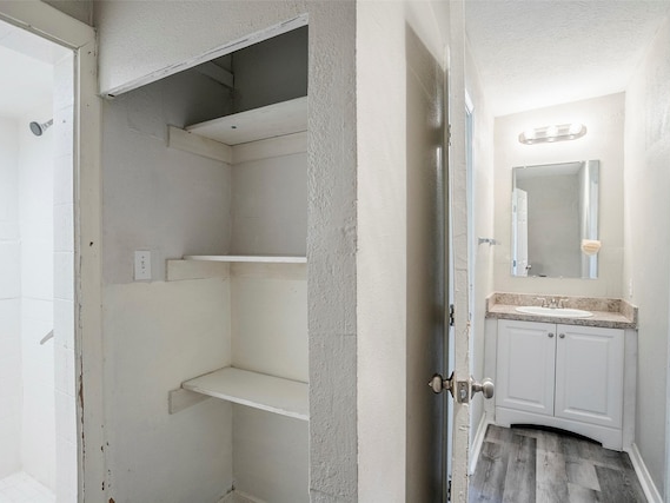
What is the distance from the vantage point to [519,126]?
129 inches

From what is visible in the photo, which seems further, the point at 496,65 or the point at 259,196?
the point at 496,65

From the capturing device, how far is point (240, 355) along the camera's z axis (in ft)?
6.03

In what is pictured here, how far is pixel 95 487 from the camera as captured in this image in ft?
4.15

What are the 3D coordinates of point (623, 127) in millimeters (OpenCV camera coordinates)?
(2313, -993, 2944)

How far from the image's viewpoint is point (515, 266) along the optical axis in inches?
129

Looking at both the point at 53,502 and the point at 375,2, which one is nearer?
the point at 375,2

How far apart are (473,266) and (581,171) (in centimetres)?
179

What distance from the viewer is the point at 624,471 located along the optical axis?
7.65ft

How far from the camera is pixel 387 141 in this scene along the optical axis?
0.88 meters

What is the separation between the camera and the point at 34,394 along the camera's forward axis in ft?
7.29

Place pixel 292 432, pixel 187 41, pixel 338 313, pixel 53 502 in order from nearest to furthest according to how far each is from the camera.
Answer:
pixel 338 313, pixel 187 41, pixel 292 432, pixel 53 502

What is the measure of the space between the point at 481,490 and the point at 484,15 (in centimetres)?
264

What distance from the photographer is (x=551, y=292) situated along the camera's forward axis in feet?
10.5

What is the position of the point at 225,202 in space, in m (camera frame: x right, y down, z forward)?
(-0.57, -0.26, 1.84)

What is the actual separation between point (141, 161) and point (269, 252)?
67 centimetres

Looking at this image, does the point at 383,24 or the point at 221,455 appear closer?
the point at 383,24

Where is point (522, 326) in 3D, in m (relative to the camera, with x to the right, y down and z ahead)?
(1.45, 0.59, 2.83)

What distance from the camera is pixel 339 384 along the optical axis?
734 millimetres

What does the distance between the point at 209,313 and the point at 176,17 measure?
1229 millimetres

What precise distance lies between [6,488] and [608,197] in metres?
4.75

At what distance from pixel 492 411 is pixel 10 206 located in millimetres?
3803

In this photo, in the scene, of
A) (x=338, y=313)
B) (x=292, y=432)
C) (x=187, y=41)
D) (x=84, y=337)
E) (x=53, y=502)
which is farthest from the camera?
(x=53, y=502)
